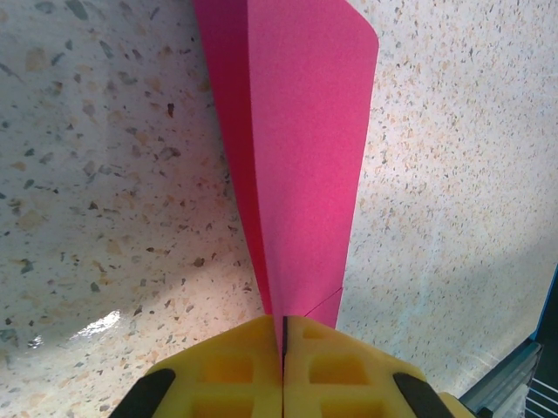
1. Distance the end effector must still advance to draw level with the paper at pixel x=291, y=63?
~2.0 in
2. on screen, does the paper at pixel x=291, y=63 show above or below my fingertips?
above
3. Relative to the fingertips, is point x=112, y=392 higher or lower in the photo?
lower
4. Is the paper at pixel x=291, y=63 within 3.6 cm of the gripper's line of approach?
no
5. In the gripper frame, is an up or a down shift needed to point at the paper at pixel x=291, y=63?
up
